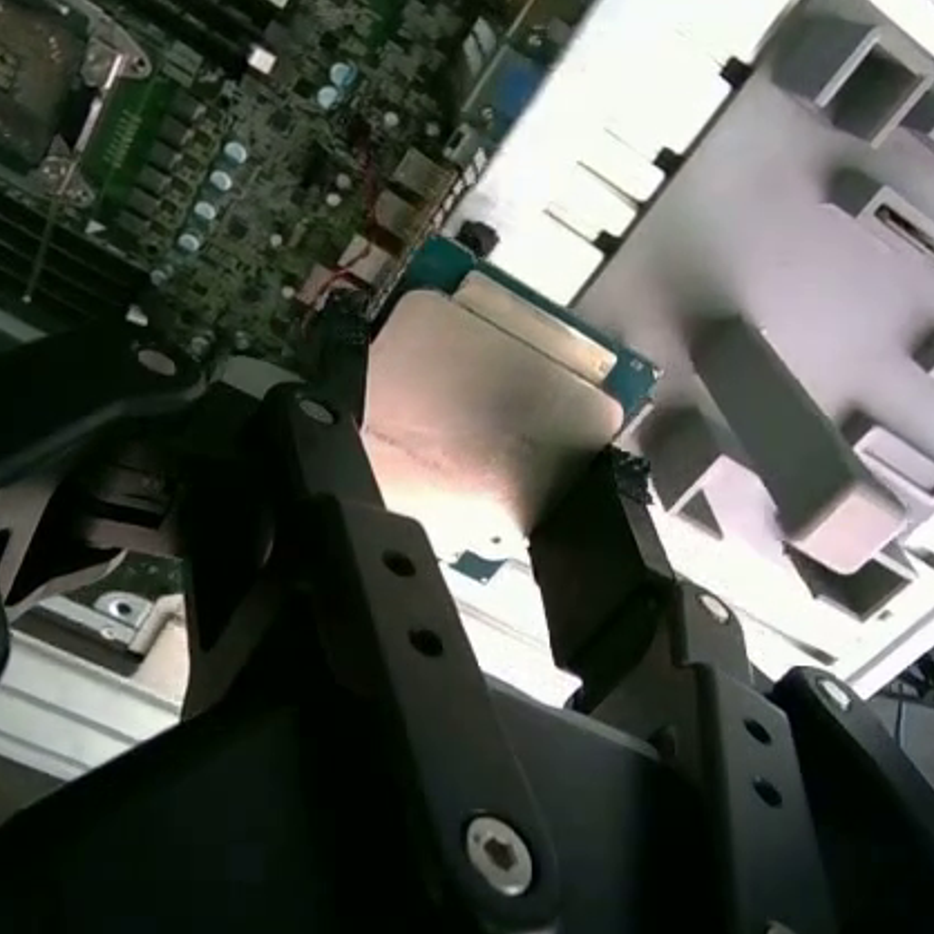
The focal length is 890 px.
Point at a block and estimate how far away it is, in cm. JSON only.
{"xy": [841, 515], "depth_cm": 27.2}
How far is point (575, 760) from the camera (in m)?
0.083
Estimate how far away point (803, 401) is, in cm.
32.0
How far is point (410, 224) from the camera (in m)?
0.334
